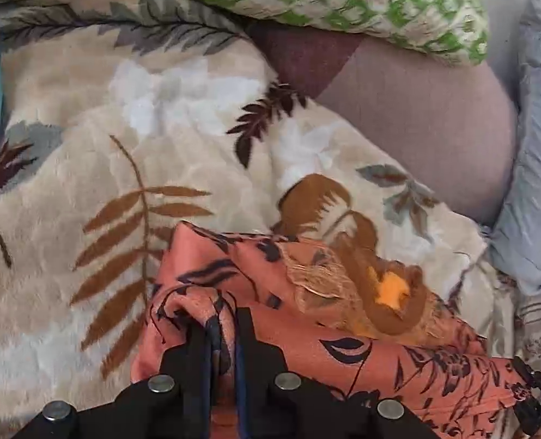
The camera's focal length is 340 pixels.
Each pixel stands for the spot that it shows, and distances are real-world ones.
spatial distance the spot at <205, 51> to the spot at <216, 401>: 0.257 meters.
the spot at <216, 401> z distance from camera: 0.101 meters.
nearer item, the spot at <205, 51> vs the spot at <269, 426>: The spot at <269, 426>.
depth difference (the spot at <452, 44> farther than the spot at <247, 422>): 0.220 meters.
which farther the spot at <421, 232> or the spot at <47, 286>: The spot at <421, 232>.
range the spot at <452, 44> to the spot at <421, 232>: 0.240 meters.
